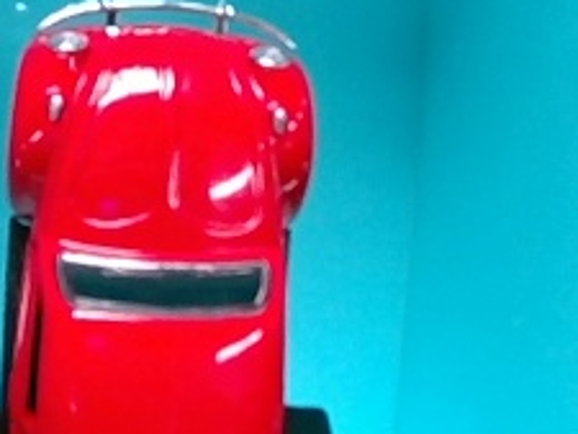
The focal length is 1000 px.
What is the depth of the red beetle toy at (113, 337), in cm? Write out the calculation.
Real size ~ 3.8 cm
Edges: (7, 333), (287, 346)
Size in pixels = sqrt((287 - 7)**2 + (346 - 333)**2) = 280 px
Depth = focal length * real size / size in pixels = 1000 * 3.8 / 280 = 13.6 cm
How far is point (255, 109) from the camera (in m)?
0.142
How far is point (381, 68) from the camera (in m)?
0.264
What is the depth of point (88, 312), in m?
0.131
